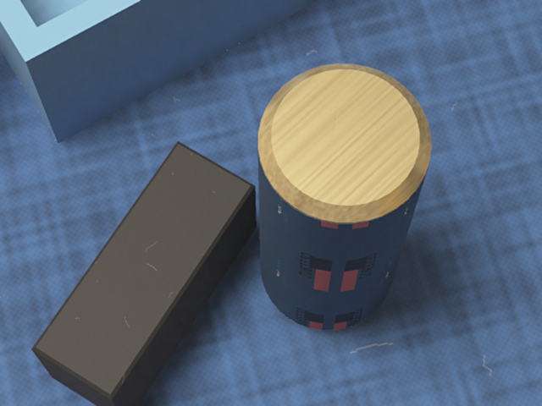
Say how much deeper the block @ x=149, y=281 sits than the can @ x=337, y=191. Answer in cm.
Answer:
8.0 centimeters.
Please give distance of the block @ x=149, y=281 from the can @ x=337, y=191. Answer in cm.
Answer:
10.7 centimeters.
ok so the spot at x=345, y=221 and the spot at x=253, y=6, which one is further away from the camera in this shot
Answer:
The spot at x=253, y=6.
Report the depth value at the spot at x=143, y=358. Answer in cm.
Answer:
44.9 centimeters.
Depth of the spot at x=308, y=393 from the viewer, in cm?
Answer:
48.7 centimeters.
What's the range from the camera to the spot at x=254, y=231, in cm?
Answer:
51.1 centimeters.
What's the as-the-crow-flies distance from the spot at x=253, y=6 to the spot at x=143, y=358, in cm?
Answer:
15.8 centimeters.
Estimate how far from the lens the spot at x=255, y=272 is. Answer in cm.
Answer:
50.4 centimeters.
